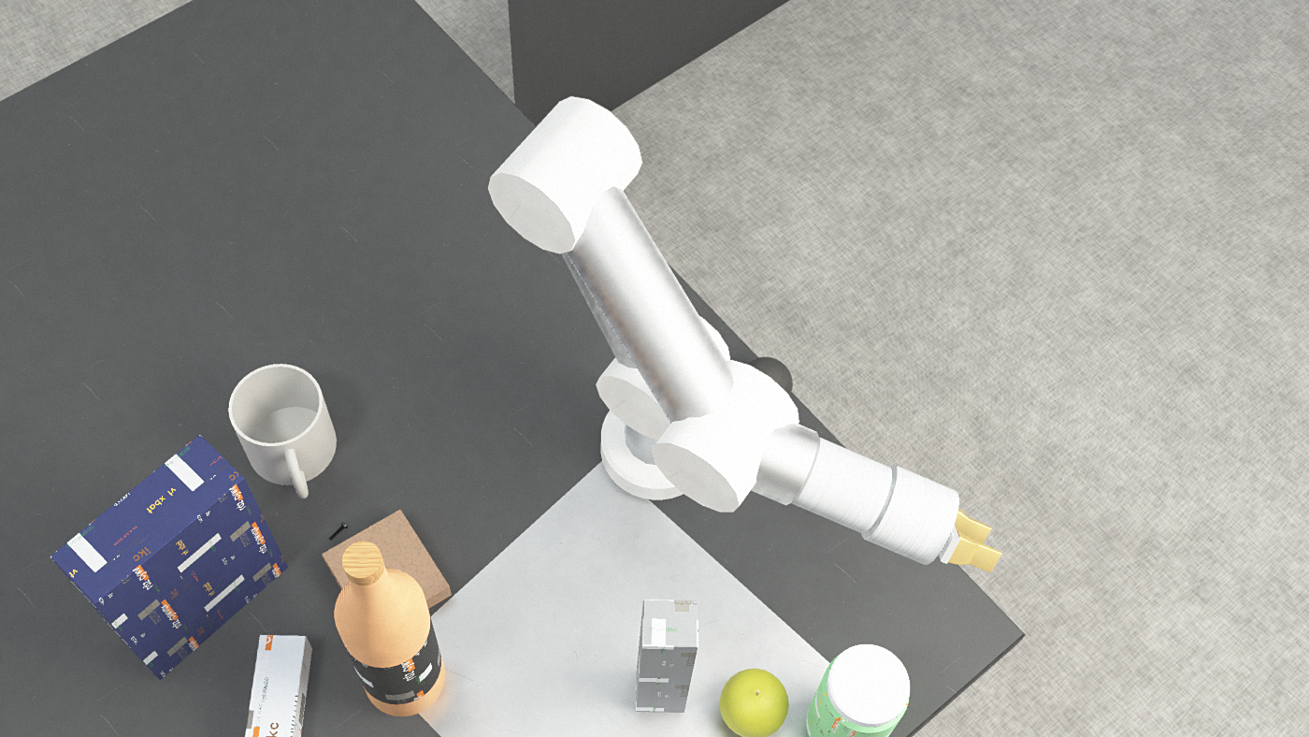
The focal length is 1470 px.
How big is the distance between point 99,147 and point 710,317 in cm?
72.1

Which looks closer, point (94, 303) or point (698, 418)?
point (698, 418)

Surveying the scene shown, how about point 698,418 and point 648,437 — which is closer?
point 698,418

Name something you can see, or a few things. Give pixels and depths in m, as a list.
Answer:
- box (175,556): 1.251 m
- mug (280,418): 1.514 m

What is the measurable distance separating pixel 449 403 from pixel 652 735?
404mm

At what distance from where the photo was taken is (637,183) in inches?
99.00

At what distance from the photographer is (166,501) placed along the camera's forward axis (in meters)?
1.243

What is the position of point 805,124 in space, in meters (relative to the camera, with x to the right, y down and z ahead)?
(0.265, -0.428, 2.590)

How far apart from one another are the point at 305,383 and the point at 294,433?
0.224ft

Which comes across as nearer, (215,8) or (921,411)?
(215,8)

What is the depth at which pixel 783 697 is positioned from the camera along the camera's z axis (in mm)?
1347

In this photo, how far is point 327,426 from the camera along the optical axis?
1459 millimetres

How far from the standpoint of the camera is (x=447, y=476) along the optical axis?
149.4 centimetres

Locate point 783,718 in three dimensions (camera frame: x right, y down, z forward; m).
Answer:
(0.118, 0.320, 1.349)

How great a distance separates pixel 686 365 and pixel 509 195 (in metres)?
0.197

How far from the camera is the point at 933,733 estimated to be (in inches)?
81.80

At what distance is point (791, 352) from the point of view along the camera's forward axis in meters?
2.367

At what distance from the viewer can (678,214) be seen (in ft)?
8.160
